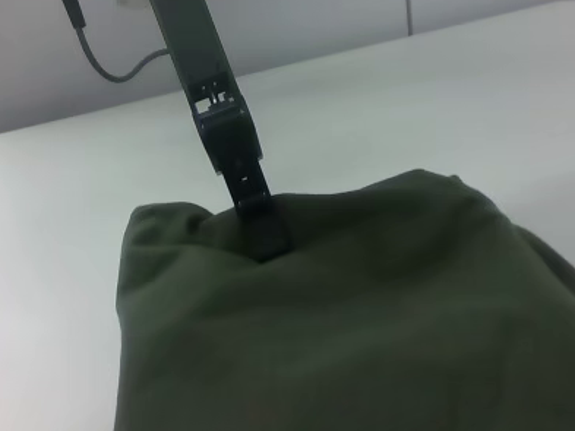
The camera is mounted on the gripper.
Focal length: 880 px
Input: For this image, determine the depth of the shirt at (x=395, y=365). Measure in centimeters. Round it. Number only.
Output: 37
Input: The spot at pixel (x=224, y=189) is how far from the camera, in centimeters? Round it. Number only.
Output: 57
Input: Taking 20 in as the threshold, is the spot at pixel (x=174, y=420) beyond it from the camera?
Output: no
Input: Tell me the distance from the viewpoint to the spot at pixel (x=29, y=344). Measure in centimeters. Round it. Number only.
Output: 45
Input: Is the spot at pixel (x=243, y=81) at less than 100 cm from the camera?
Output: yes
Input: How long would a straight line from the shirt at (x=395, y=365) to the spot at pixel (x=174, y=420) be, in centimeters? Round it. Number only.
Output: 9
